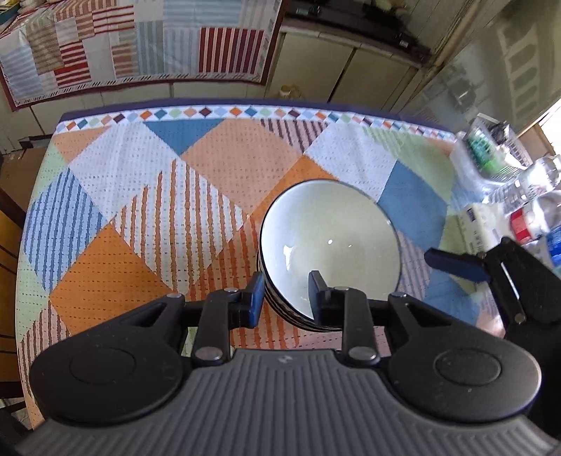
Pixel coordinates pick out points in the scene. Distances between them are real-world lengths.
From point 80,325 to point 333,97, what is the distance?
53.58 inches

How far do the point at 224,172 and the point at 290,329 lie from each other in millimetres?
200

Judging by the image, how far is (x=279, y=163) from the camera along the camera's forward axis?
13.47 inches

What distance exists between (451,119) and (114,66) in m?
1.391

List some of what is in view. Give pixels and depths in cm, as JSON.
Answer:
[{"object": "tablecloth", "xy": [140, 196], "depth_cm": 27.7}]

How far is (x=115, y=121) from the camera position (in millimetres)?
314

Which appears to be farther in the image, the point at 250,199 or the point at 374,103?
the point at 374,103

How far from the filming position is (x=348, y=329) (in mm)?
71

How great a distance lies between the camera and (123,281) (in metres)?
0.233

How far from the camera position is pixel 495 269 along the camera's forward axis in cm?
13.1

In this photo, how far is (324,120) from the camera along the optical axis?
1.316ft

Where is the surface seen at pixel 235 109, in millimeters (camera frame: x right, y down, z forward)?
(-73, -162, 369)

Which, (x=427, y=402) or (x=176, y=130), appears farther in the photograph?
(x=176, y=130)

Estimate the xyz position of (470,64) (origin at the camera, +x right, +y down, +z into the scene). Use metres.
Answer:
(0.684, -0.555, 0.646)

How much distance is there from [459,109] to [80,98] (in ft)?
5.369

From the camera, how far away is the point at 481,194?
0.429 metres

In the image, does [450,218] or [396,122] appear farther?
[396,122]

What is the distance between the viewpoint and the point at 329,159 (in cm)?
36.5
